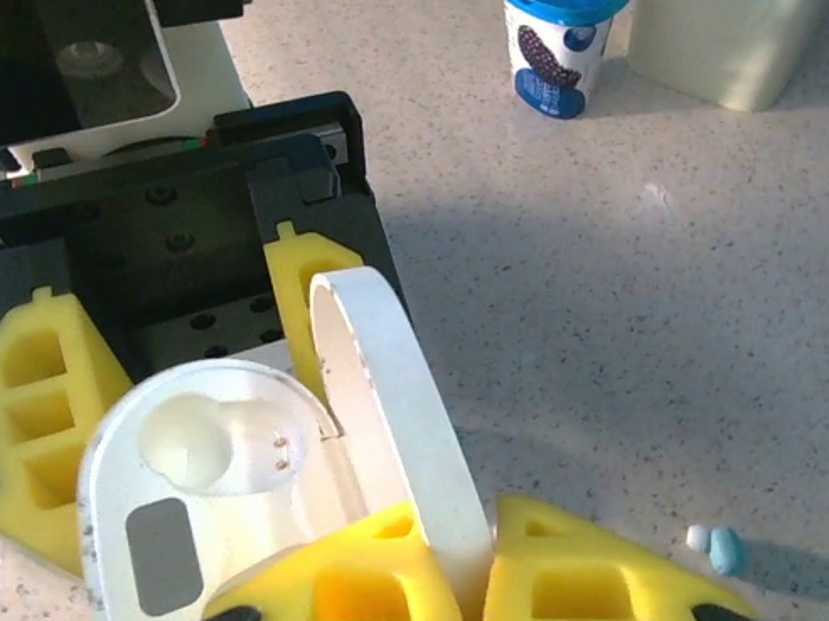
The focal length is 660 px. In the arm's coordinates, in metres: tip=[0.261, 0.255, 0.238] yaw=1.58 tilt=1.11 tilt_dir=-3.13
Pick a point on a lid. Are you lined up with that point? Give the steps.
Lid: at (403, 401)
Spot straight below the gripper: (473, 534)
Offset right in the picture ≈ -0.009 m
Offset up in the picture ≈ 0.010 m
Picture right, in the arm's axes = (cos(yaw), sin(yaw)) = (cos(1.58), sin(1.58)) = (-0.009, 1.000)
Picture up, in the arm's axes = (-sin(yaw), cos(yaw)) = (-1.000, -0.009)
Move = offset right * picture right + offset up * picture up = -0.009 * (-0.009, 1.000) + 0.010 * (-1.000, -0.009) = (-0.010, -0.009) m
Target = tip + move = (0.261, 0.255) + (-0.010, -0.009) = (0.251, 0.246) m
Distance to move = sqrt((-0.010)^2 + (-0.009)^2) = 0.013 m
Lined up (within 0.02 m)? 0.013 < 0.02, so yes
